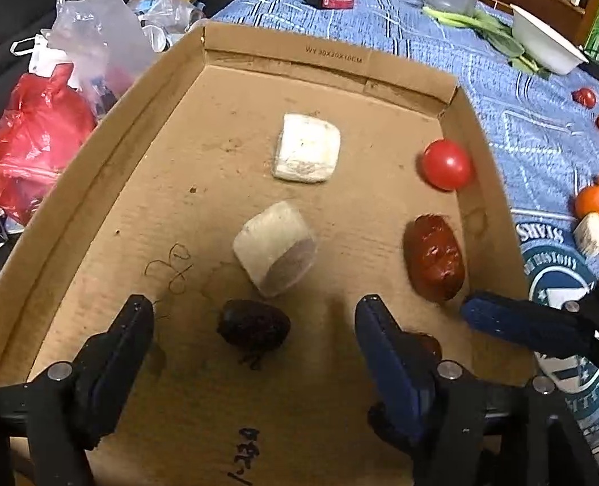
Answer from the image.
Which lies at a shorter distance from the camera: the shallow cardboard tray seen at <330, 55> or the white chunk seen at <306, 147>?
the white chunk

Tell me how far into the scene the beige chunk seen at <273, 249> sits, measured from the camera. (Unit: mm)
about 128 mm

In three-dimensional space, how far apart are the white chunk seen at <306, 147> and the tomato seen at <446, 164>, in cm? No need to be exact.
about 9 cm

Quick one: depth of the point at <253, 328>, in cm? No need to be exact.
about 12 cm

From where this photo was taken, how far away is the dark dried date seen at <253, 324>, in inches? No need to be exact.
about 5 in

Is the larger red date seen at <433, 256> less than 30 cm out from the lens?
yep

